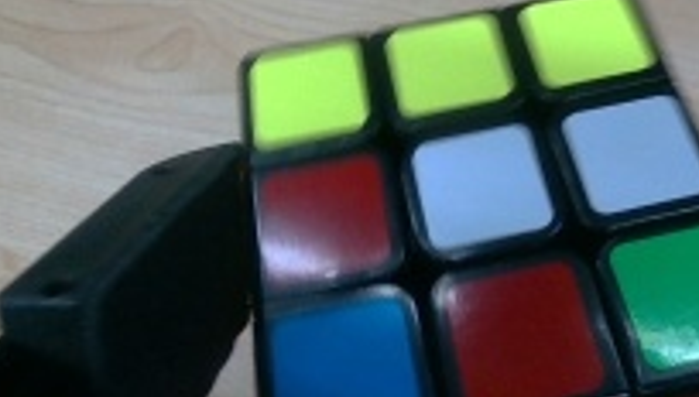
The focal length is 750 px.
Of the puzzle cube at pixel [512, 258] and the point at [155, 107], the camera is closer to the puzzle cube at pixel [512, 258].
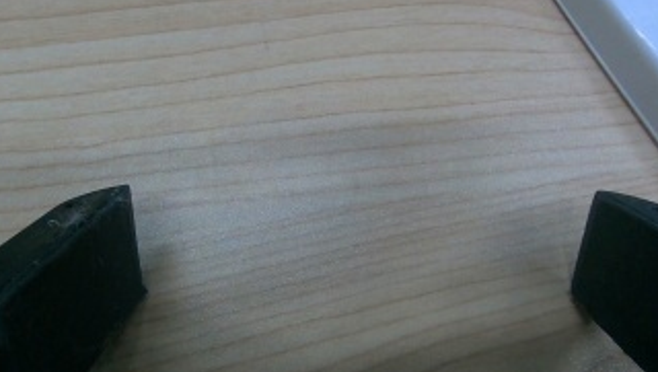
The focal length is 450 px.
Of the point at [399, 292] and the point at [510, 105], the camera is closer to the point at [399, 292].
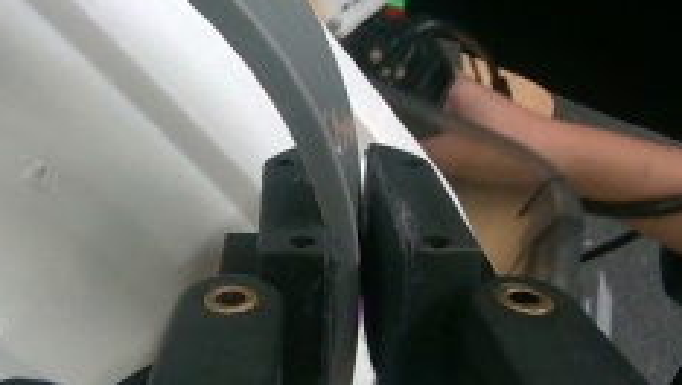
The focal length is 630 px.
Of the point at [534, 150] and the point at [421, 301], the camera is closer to the point at [421, 301].
